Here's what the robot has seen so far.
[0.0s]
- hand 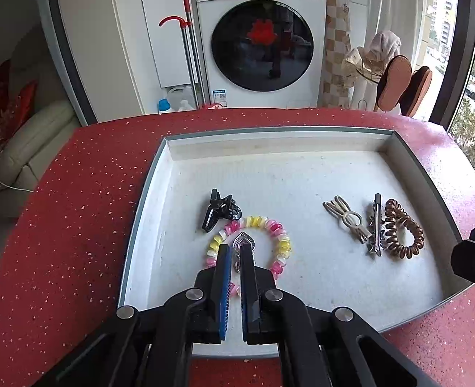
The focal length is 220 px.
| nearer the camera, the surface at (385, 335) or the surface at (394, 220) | the surface at (385, 335) |
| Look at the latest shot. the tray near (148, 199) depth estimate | 0.189 m |
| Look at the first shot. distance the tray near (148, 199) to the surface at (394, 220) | 0.227 m |
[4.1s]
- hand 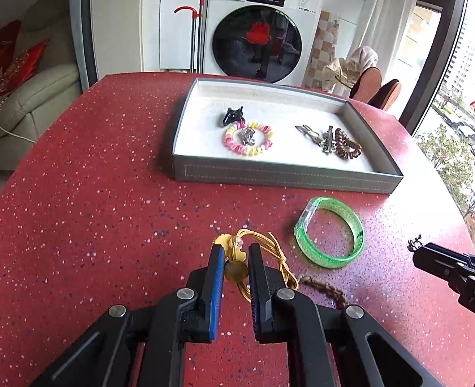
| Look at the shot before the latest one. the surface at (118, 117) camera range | 0.881 m |
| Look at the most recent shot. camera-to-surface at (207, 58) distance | 1.086 m |
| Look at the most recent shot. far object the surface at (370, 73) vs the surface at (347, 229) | the surface at (370, 73) |
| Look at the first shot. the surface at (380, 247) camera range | 0.162 m |
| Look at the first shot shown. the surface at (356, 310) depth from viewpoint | 0.136 m |
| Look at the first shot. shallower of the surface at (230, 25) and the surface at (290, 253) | the surface at (290, 253) |
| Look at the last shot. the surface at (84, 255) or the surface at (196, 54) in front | the surface at (84, 255) |
